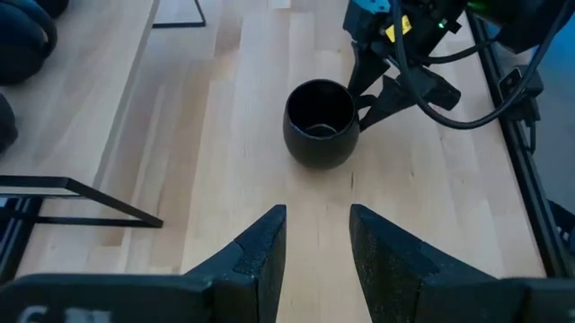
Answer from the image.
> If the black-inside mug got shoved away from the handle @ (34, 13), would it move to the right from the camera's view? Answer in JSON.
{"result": "yes"}
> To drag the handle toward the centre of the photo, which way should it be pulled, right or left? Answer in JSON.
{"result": "right"}
